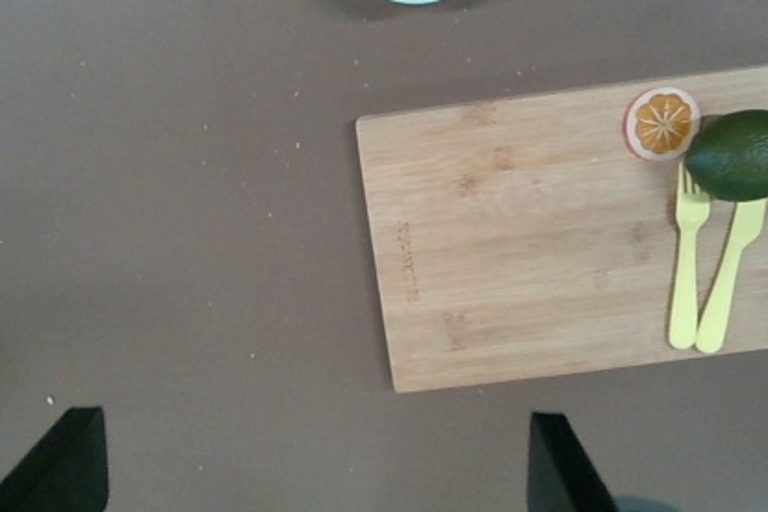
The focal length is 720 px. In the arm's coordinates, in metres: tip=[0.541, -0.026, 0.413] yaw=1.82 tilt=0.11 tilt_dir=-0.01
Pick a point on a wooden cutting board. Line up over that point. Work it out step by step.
Wooden cutting board: pixel (525, 234)
Going straight down, the gripper lands at: (366, 132)
Offset right in the picture ≈ 0.125 m
Offset up in the picture ≈ -0.084 m
Picture right, in the arm's axes = (cos(yaw), sin(yaw)) = (cos(1.82), sin(1.82)) = (-0.247, 0.969)
Picture up, in the arm's axes = (-sin(yaw), cos(yaw)) = (-0.969, -0.247)
Move = offset right × picture right + offset up × picture up = 0.125 × (-0.247, 0.969) + (-0.084) × (-0.969, -0.247) = (0.051, 0.142) m
Goal = tip + move = (0.541, -0.026) + (0.051, 0.142) = (0.592, 0.116) m
Length of the move = √(0.051² + 0.142²) = 0.151 m
Lined up before moving (within 0.02 m)? 0.151 ≥ 0.02, so no
